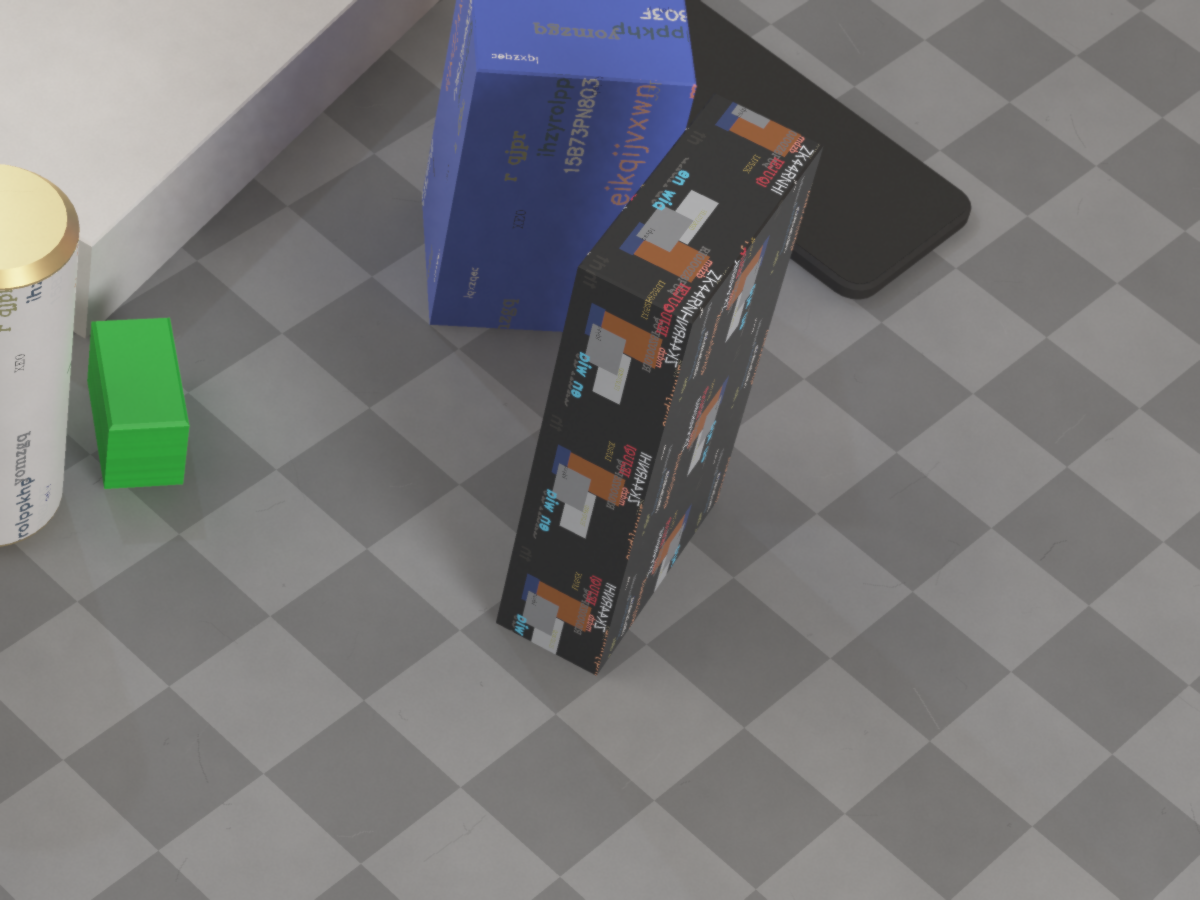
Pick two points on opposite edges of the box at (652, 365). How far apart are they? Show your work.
Real size ≈ 19.8 cm
Opposite edges: (565, 659), (731, 102)
Size in the image = √((731 − 565)² + (659 − 102)²) = 581 px
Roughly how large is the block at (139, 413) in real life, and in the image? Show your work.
Real size ≈ 5.7 cm
Opposite edges: (125, 320), (151, 485)
Size in the image = √((151 − 125)² + (485 − 320)²) = 167 px
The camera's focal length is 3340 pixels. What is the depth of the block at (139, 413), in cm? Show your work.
Depth = focal length × real size / size in the image = 3340 × 5.7 / 167 = 114.0 cm
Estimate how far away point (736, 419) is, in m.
1.129
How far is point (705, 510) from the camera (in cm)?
115.8
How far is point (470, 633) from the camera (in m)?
1.117
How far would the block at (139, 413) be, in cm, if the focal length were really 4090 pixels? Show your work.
Depth = focal length × real size / size in the image = 4090 × 5.7 / 167 = 139.6 cm
